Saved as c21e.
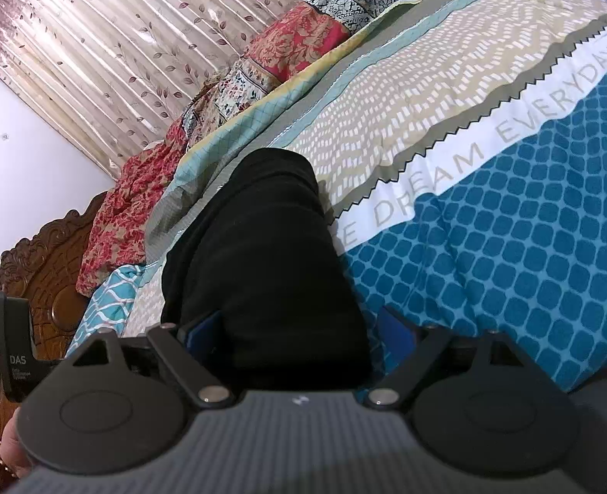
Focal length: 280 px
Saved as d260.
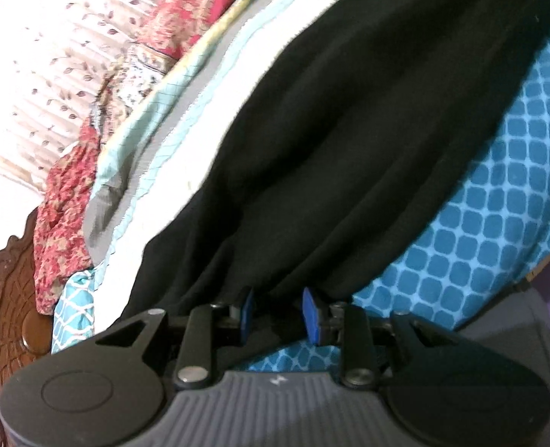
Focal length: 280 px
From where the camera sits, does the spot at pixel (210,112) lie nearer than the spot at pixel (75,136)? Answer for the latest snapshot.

Yes.

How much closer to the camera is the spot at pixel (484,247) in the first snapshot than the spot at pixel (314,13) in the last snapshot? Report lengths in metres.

0.177

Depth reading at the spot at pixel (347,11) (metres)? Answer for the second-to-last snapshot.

0.523

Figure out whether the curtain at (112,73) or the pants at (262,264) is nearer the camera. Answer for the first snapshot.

pants

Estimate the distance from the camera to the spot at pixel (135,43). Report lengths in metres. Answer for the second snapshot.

0.782

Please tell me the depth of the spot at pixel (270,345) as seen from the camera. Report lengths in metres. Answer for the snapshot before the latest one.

0.108

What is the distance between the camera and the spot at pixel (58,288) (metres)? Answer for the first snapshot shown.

0.860

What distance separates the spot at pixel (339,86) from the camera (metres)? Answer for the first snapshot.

0.419

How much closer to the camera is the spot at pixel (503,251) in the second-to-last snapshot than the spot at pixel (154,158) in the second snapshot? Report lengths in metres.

0.528

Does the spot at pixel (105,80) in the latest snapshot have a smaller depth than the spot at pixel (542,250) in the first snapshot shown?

No.

